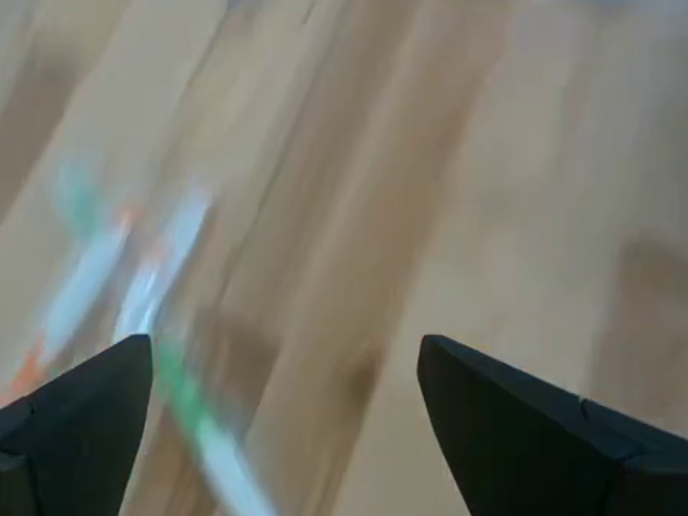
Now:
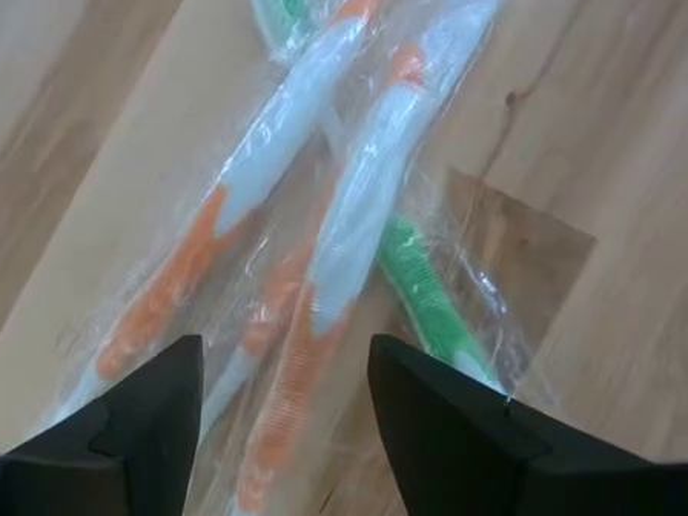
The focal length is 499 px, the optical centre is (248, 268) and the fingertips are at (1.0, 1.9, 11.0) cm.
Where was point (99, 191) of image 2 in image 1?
out of view
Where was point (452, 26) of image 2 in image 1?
[178, 227]
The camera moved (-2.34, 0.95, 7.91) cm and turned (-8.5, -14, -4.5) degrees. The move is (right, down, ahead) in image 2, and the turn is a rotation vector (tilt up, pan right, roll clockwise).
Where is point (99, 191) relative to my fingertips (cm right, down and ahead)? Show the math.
In image 1: out of view, so can't triangulate
Depth ≈ 14.5 cm
Right of the camera = (x - centre x) · depth / focal length = (99 - 248) · 14.5 / 499 = -4.3 cm
Down from the camera = (y - centre y) · depth / focal length = (191 - 268) · 14.5 / 499 = -2.2 cm
Offset = (right, down, depth) - fingertips = (-4.3, -2.2, 14.5) - (1.0, 1.9, 11.0) = (-5.3, -4.1, 3.5) cm
If I closed now, would that point be between the fingertips? no
